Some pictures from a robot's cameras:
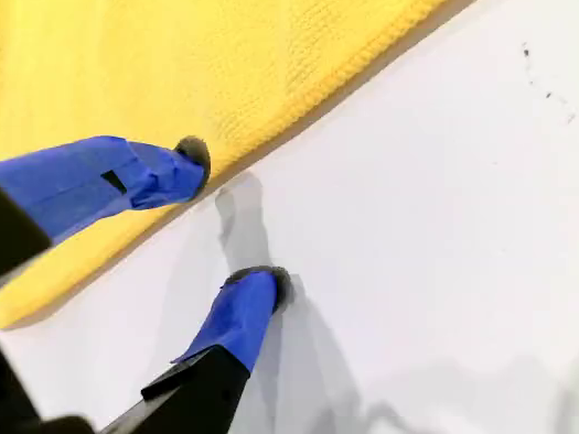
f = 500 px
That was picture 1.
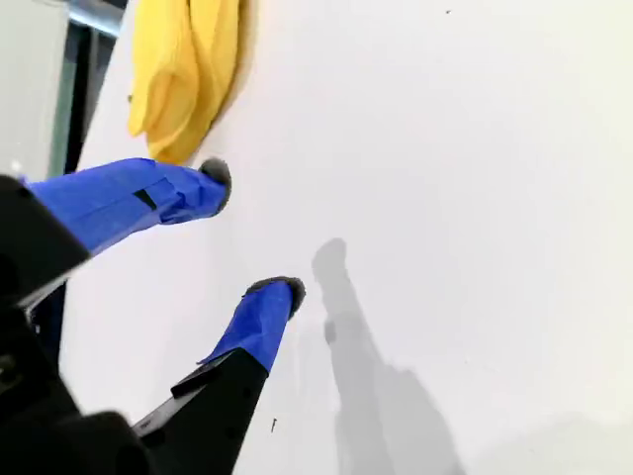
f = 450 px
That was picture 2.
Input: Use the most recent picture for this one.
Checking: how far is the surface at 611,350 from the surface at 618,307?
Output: 0.009 m
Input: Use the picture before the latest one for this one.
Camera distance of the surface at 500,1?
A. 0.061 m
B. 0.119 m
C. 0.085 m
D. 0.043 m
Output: B
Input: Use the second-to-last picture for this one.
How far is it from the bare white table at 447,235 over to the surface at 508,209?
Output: 0.016 m
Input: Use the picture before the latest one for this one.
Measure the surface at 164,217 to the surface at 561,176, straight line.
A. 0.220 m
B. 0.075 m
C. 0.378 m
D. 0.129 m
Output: D
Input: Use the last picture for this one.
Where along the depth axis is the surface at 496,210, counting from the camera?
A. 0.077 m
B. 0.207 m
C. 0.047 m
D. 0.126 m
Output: D
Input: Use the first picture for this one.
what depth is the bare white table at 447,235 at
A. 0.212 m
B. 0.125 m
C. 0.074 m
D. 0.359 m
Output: B
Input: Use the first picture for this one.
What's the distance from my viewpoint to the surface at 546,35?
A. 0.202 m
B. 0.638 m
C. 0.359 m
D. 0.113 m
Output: D
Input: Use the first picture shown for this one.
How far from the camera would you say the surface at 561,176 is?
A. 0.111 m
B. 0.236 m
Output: A
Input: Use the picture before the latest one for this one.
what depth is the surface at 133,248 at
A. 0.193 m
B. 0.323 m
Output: A
